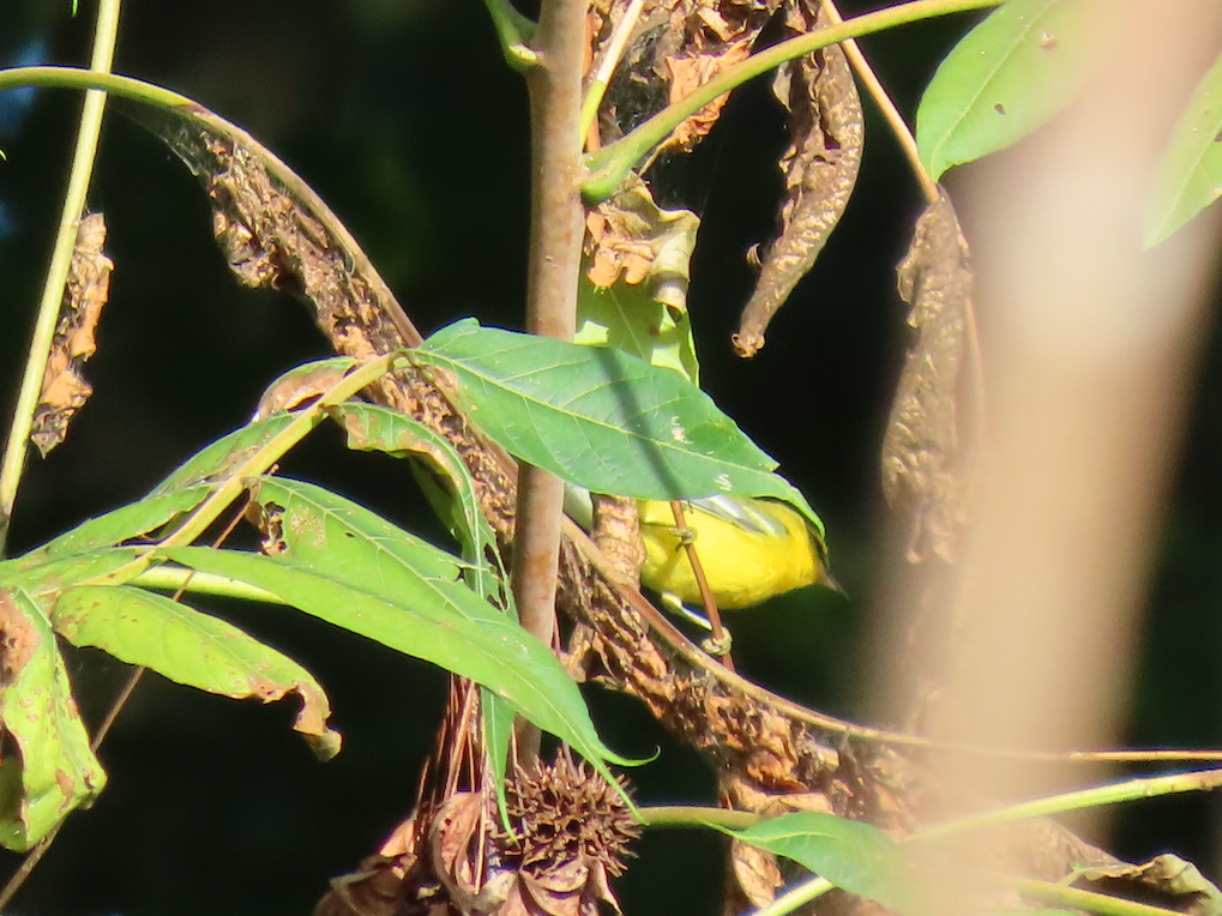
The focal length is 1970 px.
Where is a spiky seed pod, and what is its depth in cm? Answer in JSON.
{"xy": [566, 817], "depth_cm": 55.4}
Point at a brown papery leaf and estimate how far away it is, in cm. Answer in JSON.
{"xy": [932, 387], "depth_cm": 60.6}
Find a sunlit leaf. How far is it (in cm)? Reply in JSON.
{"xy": [602, 417], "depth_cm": 45.8}
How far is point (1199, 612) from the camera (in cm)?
85.0
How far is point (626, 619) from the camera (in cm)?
64.9
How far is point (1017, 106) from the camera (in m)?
0.42
